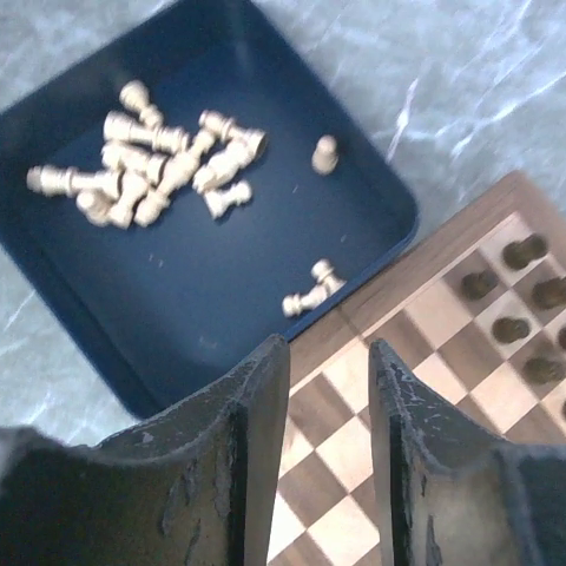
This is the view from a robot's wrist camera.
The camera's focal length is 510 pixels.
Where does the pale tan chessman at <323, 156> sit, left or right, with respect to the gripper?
Left
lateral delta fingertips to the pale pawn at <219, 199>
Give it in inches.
2.9 inches left
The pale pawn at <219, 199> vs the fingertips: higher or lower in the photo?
Higher
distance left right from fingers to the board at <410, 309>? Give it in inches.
1.6 inches right
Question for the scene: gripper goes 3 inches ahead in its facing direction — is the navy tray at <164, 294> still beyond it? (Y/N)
Y
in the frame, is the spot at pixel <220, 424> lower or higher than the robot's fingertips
Lower
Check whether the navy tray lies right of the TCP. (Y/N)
N
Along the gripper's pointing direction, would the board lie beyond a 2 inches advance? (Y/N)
Y
